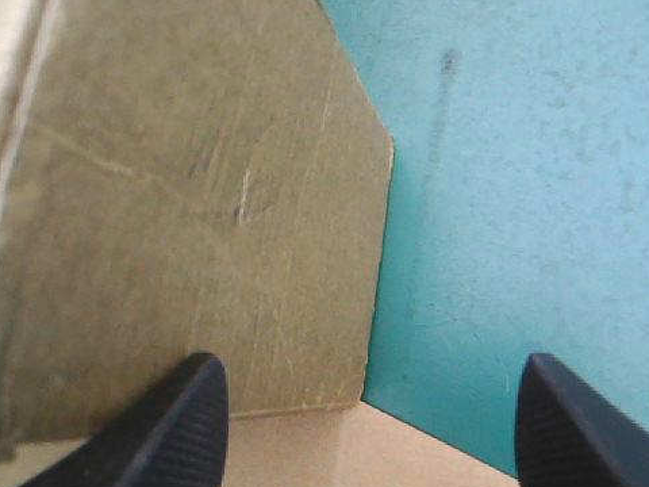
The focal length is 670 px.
I want to know how far the point at <317, 429> is from the camera.
=> 24.8 centimetres
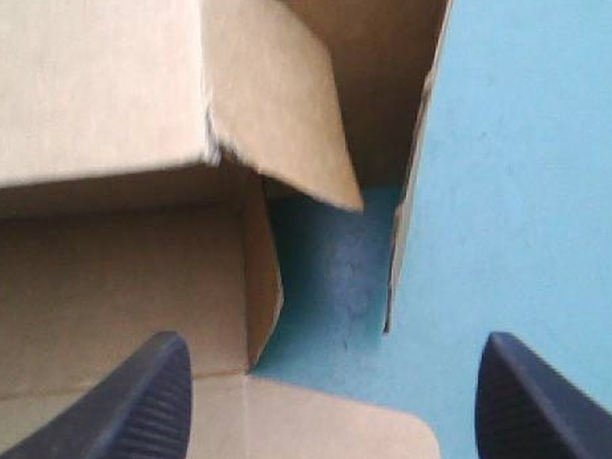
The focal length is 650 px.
I want to know how far the point at <405, 445> is from the camera.
=> 34.7 centimetres
